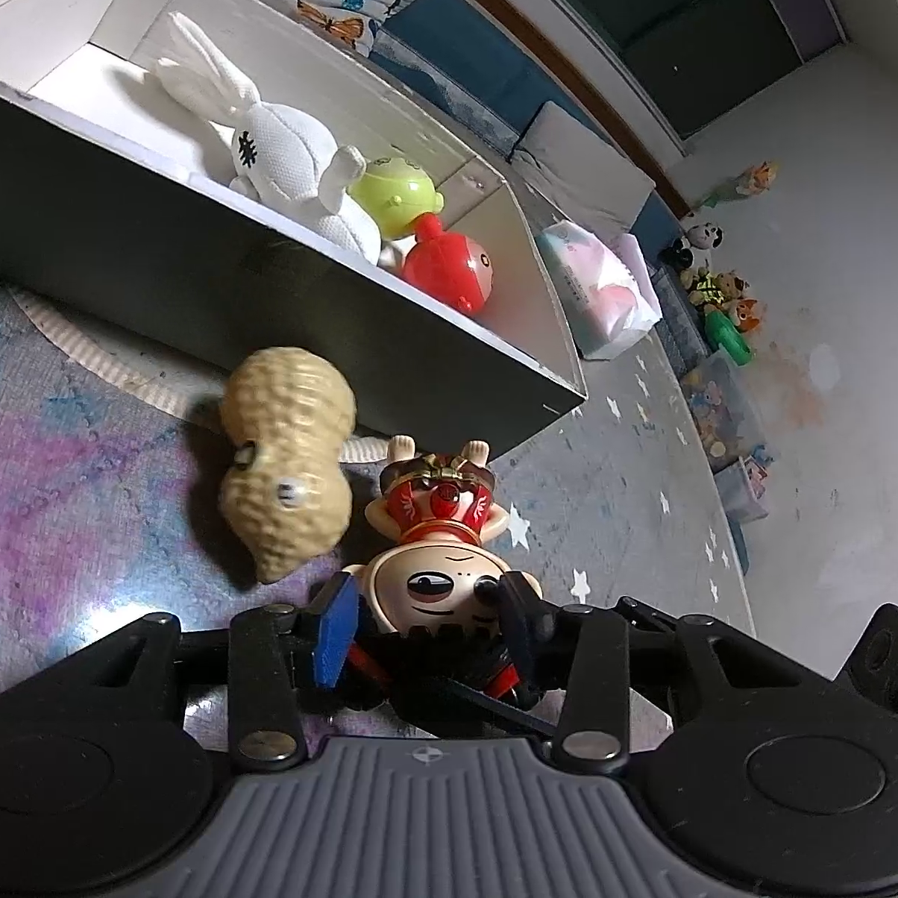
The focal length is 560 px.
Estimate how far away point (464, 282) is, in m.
0.266
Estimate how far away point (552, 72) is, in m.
1.878
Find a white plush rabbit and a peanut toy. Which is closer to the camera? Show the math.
White plush rabbit: at (291, 165), depth ≈ 21.5 cm
Peanut toy: at (286, 408), depth ≈ 15.8 cm
Depths: 15.8 < 21.5
Answer: peanut toy
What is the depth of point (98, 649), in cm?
7.6
